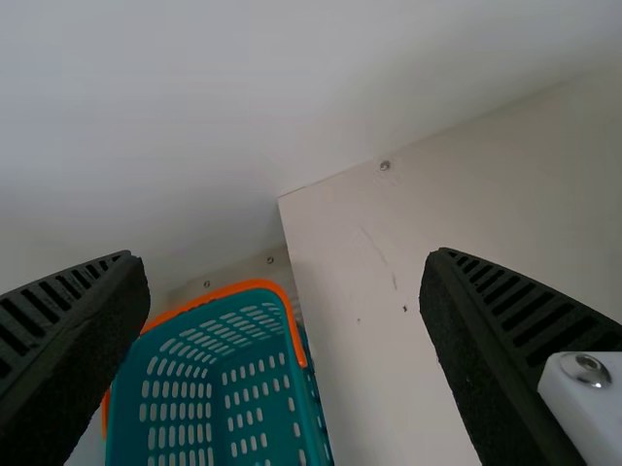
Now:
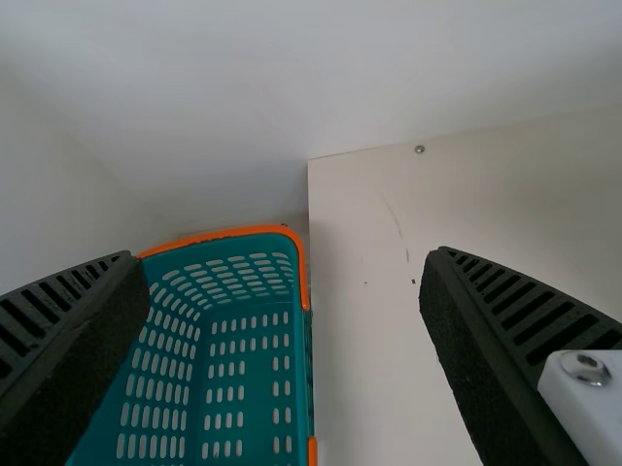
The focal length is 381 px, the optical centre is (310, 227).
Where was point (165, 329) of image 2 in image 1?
[175, 398]
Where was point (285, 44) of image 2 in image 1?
[223, 104]
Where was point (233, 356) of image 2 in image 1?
[249, 404]
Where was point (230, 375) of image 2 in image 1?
[250, 424]
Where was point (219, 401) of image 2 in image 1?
[244, 452]
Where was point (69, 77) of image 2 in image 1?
[16, 181]
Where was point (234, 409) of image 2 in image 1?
[261, 457]
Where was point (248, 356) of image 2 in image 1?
[262, 402]
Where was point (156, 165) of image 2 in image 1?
[129, 237]
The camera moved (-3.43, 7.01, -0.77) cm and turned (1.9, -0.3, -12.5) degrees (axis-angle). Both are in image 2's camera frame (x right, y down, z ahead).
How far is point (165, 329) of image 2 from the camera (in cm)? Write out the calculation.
Match in image 1: (175, 398)
Lens distortion: small
Corrected for the turn = (175, 398) rotated by (-1.9, 0.3, 12.5) degrees = (140, 379)
Parallax in y = 379 - 329 = 50 px
Pixels from centre = 379 - 227 = 152 px
Depth = (focal length * move down - pixels from centre * move ahead) / parallax = (381 * 7.01 - 152 * (-0.77)) / 50 = (2670.81 - (-117.04)) / 50 = 2787.85 / 50 = 55.8 cm
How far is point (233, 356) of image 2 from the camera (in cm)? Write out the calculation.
Match in image 1: (249, 404)
Lens distortion: small
Corrected for the turn = (249, 404) rotated by (-1.9, 0.3, 12.5) degrees = (211, 402)
Parallax in y = 402 - 356 = 46 px
Pixels from centre = 402 - 227 = 175 px
Depth = (focal length * move down - pixels from centre * move ahead) / parallax = (381 * 7.01 - 175 * (-0.77)) / 46 = (2670.81 - (-134.75)) / 46 = 2805.56 / 46 = 61.0 cm
